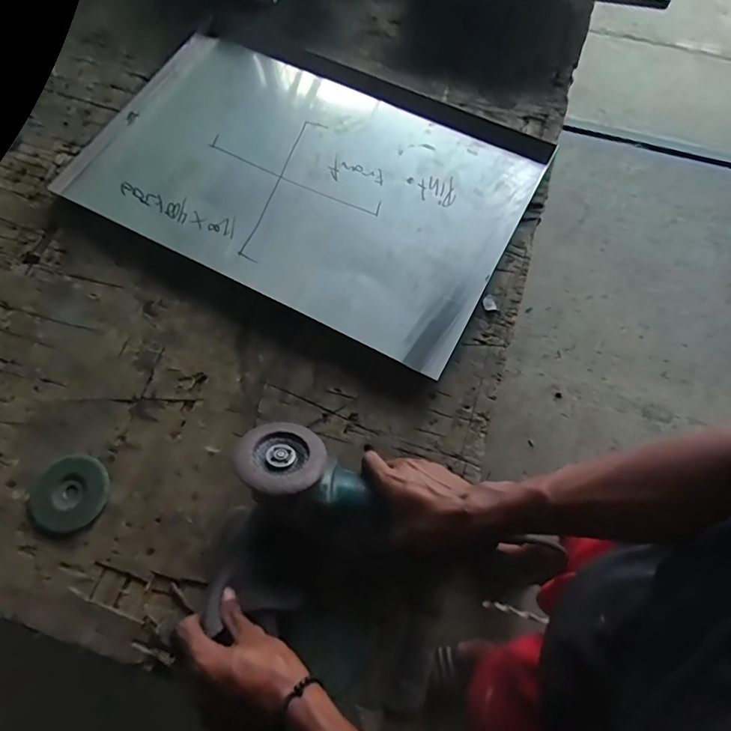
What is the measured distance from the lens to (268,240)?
68.7 centimetres

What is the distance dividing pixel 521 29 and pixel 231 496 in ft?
2.806

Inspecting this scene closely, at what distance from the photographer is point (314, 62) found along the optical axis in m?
0.795

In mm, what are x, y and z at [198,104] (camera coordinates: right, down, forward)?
(-267, -418, 771)

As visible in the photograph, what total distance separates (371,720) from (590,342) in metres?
1.277

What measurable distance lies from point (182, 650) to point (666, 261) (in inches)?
67.22

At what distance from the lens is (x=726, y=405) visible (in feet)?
4.677

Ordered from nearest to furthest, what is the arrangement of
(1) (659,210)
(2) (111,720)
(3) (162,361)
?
(3) (162,361) → (2) (111,720) → (1) (659,210)

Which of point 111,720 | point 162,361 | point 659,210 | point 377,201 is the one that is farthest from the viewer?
point 659,210

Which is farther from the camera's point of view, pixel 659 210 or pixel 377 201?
pixel 659 210

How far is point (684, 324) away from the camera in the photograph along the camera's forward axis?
1497mm

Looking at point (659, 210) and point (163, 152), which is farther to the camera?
point (659, 210)

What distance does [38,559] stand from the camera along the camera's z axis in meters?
0.547

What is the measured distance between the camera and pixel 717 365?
1.471 m

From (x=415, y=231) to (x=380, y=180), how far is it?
0.106m

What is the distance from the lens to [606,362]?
1.468 meters

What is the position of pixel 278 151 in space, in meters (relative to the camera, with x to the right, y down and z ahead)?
(-0.133, -0.329, 0.743)

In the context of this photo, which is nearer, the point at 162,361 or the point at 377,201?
the point at 162,361

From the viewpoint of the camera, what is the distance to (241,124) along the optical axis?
2.481 ft

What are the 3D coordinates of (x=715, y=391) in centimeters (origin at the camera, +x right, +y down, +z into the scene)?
(104.8, 7.7, 144.2)

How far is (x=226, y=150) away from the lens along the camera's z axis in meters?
0.749

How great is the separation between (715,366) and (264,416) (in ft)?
4.850

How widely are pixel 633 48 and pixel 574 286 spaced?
4.452 ft
